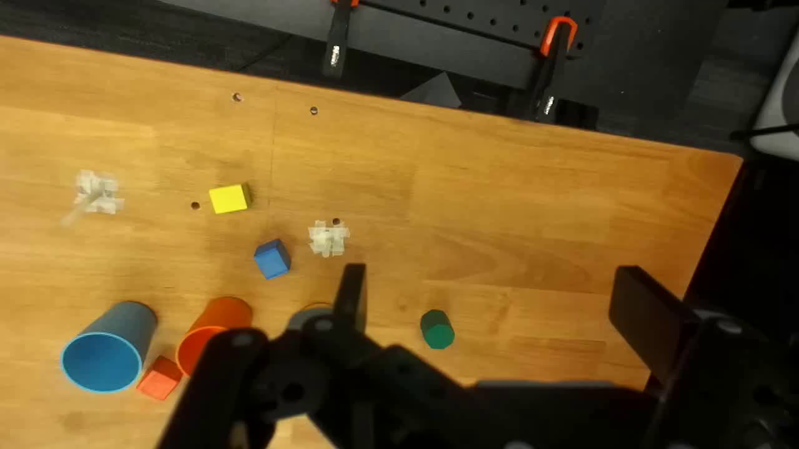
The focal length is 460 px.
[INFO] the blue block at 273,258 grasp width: 0.037 m
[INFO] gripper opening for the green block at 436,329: 0.040 m
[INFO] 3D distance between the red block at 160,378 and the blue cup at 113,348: 0.068 m
